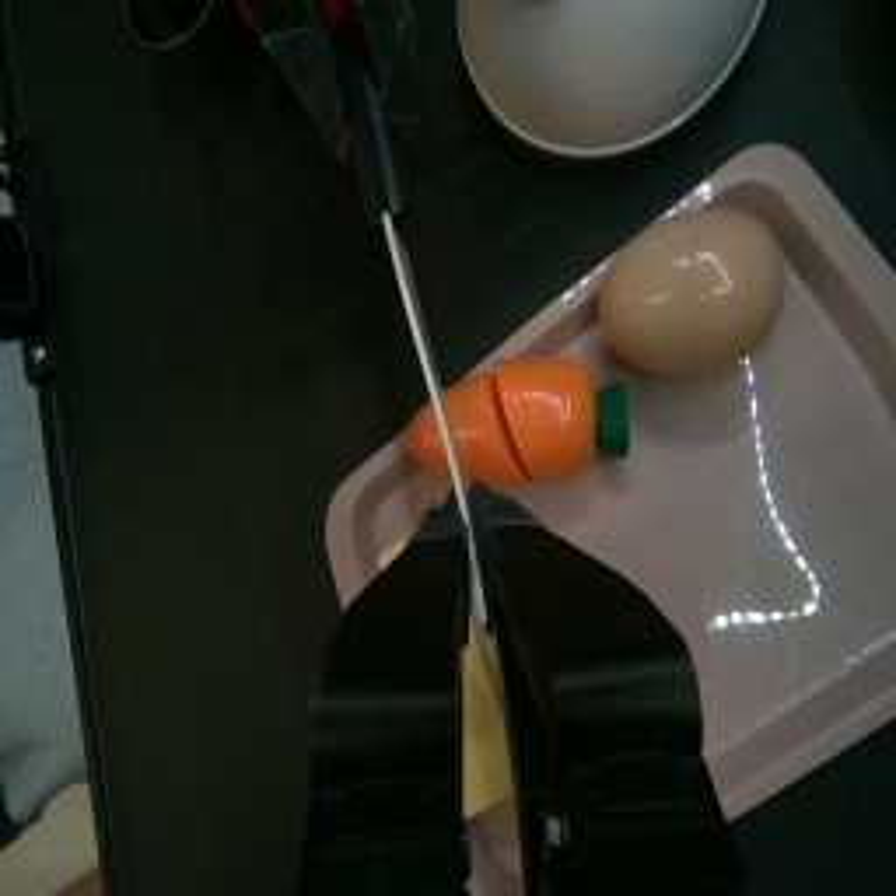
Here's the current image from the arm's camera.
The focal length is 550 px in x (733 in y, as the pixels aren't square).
Tap the carrot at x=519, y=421 on its side farthest from the egg at x=698, y=292. Does it scoot left or right as the camera sees it?
Right
Does nudging the carrot on its left side, as the camera sees it, move it farther or closer, relative to the egg at x=698, y=292?
Closer
